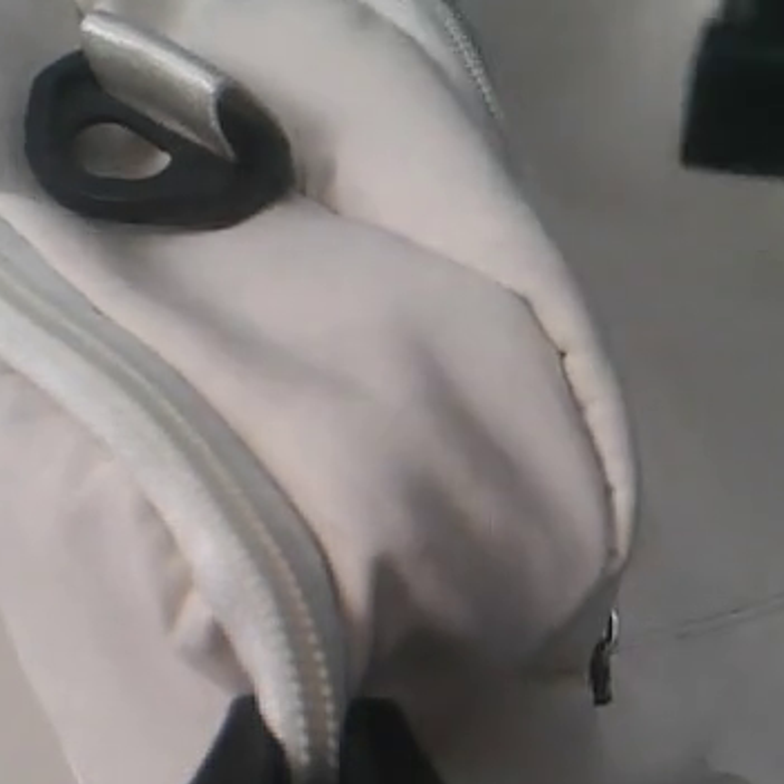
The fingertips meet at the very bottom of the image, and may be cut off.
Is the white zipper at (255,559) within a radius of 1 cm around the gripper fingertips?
No
